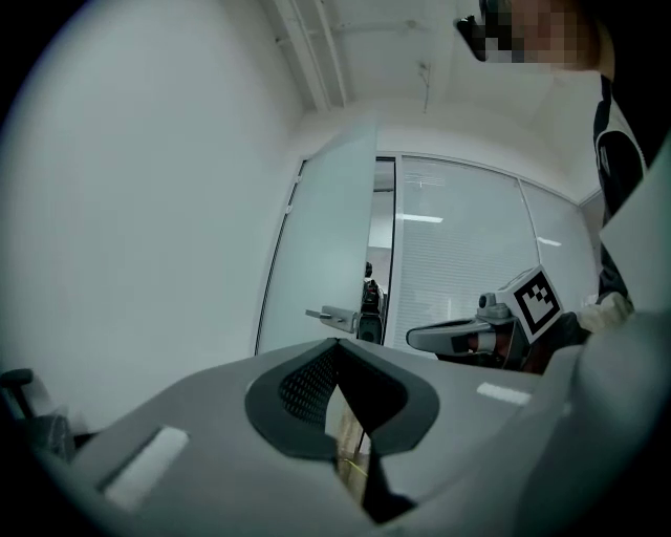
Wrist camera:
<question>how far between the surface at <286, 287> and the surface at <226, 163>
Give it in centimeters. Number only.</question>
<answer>96</answer>
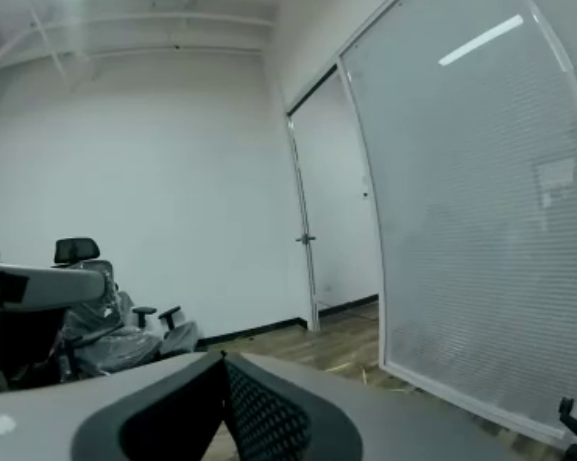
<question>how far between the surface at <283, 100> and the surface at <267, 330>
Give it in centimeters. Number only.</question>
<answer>246</answer>
